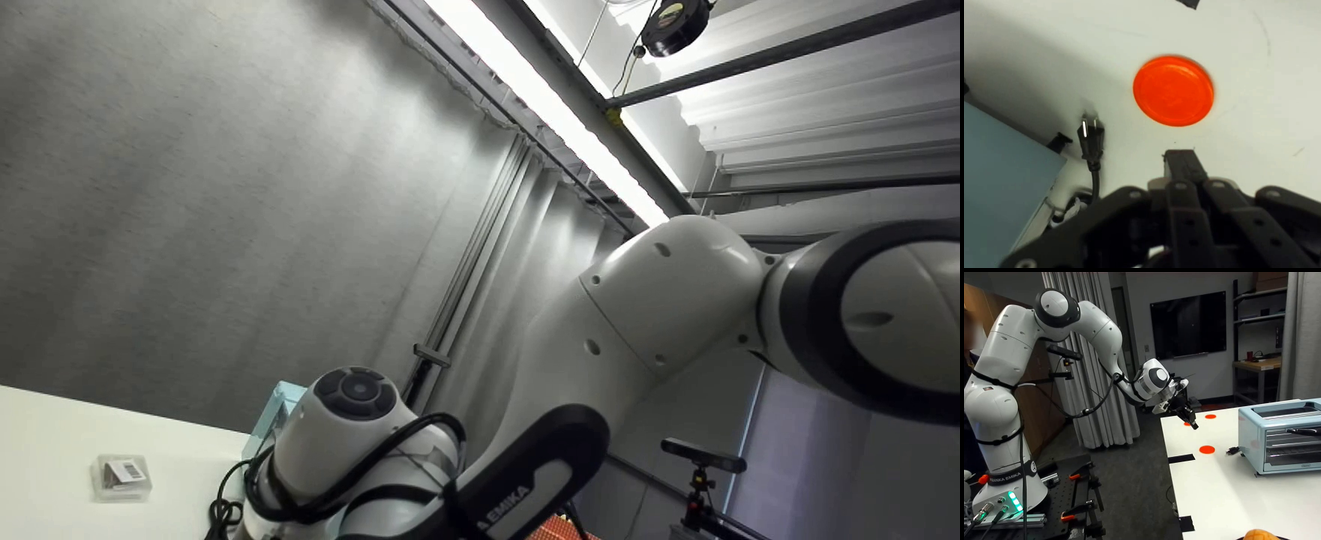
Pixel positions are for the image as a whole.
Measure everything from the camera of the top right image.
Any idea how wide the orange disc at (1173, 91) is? 6.7cm
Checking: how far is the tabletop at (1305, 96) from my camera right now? 24.0cm
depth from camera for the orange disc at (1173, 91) 27.2cm
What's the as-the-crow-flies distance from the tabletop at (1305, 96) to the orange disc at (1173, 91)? 9.6cm
